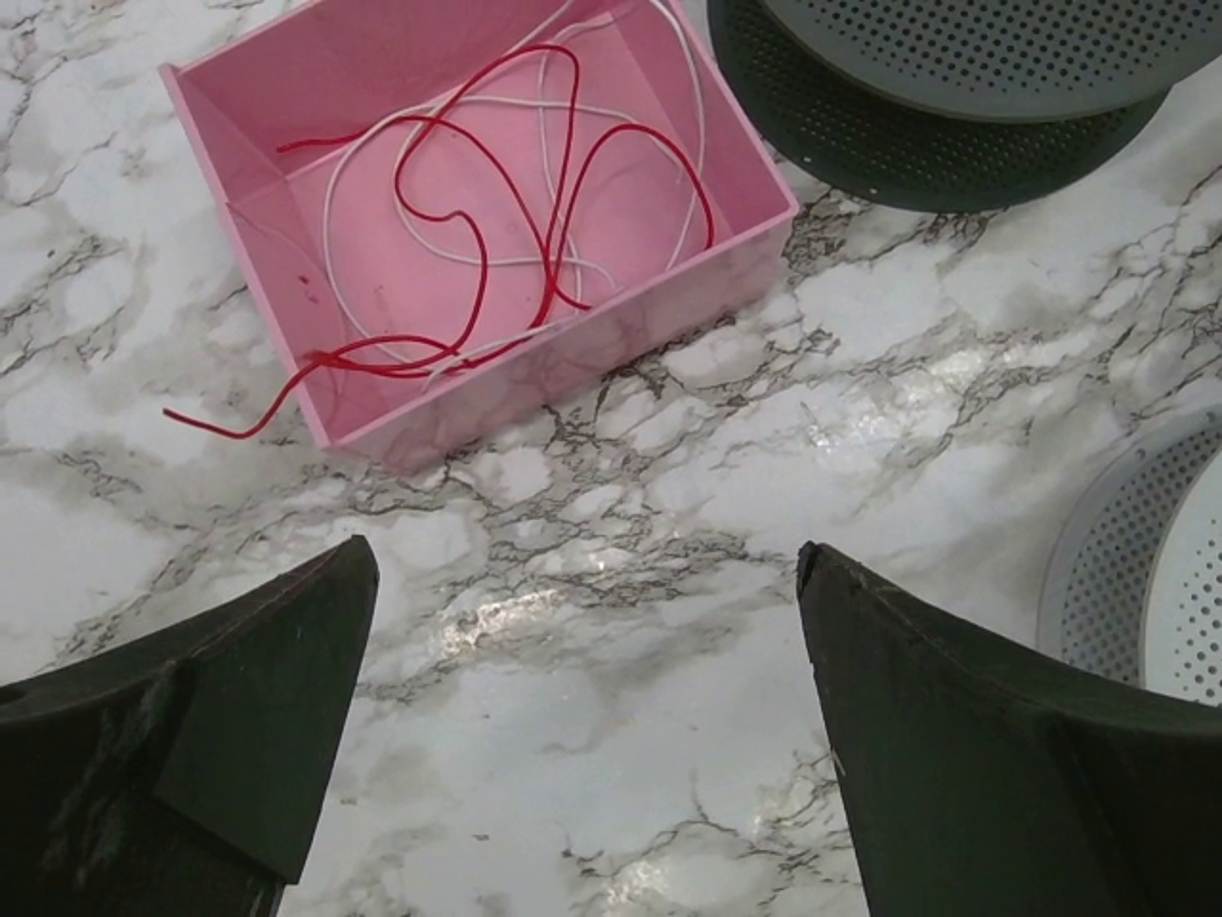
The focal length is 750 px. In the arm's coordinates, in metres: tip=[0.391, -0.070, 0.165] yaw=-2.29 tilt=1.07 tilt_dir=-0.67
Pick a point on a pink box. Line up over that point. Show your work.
Pink box: at (337, 65)
Where the gripper would land: (629, 586)
Offset right in the picture ≈ -0.109 m
Offset up in the picture ≈ 0.196 m
Picture right, in the arm's axes = (cos(yaw), sin(yaw)) = (cos(-2.29), sin(-2.29)) = (-0.659, -0.752)
Picture up, in the arm's axes = (-sin(yaw), cos(yaw)) = (0.752, -0.659)
Move = offset right * picture right + offset up * picture up = -0.109 * (-0.659, -0.752) + 0.196 * (0.752, -0.659) = (0.219, -0.047) m
Goal = tip + move = (0.391, -0.070) + (0.219, -0.047) = (0.610, -0.117) m
Distance to move = sqrt(0.219^2 + (-0.047)^2) = 0.224 m
Lined up before the move (within 0.02 m)? 0.224 >= 0.02, so no
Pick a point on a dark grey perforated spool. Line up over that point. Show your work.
Dark grey perforated spool: at (961, 58)
Where the gripper would land: (629, 586)
Offset right in the picture ≈ 0.113 m
Offset up in the picture ≈ 0.167 m
Picture right, in the arm's axes = (cos(yaw), sin(yaw)) = (cos(-2.29), sin(-2.29)) = (-0.659, -0.752)
Picture up, in the arm's axes = (-sin(yaw), cos(yaw)) = (0.752, -0.659)
Move = offset right * picture right + offset up * picture up = 0.113 * (-0.659, -0.752) + 0.167 * (0.752, -0.659) = (0.051, -0.195) m
Goal = tip + move = (0.391, -0.070) + (0.051, -0.195) = (0.442, -0.265) m
Distance to move = sqrt(0.051^2 + (-0.195)^2) = 0.202 m
Lined up before the move (within 0.02 m)? 0.202 >= 0.02, so no
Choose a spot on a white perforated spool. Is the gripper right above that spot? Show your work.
White perforated spool: at (1100, 564)
Where the gripper would land: (629, 586)
Offset right in the picture ≈ 0.178 m
Offset up in the picture ≈ 0.007 m
Picture right, in the arm's axes = (cos(yaw), sin(yaw)) = (cos(-2.29), sin(-2.29)) = (-0.659, -0.752)
Picture up, in the arm's axes = (-sin(yaw), cos(yaw)) = (0.752, -0.659)
Move = offset right * picture right + offset up * picture up = 0.178 * (-0.659, -0.752) + 0.007 * (0.752, -0.659) = (-0.112, -0.138) m
Goal = tip + move = (0.391, -0.070) + (-0.112, -0.138) = (0.279, -0.208) m
Distance to move = sqrt((-0.112)^2 + (-0.138)^2) = 0.178 m
Lined up (within 0.02 m)? 0.178 >= 0.02, so no
